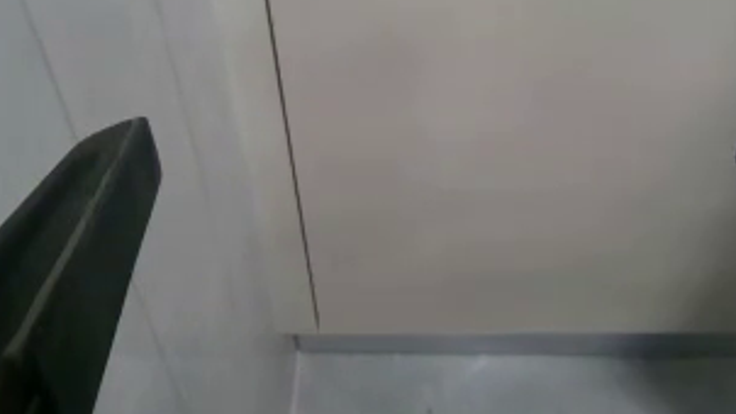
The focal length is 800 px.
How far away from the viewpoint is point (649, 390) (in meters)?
0.821

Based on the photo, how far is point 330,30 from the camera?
0.570 metres

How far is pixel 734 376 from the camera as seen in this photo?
0.832 m

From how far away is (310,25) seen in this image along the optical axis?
569 mm

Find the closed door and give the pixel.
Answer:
[571,18]

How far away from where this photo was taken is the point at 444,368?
843mm

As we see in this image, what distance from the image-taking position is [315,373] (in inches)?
33.10

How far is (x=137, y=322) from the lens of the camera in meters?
0.387

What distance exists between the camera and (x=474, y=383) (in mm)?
830
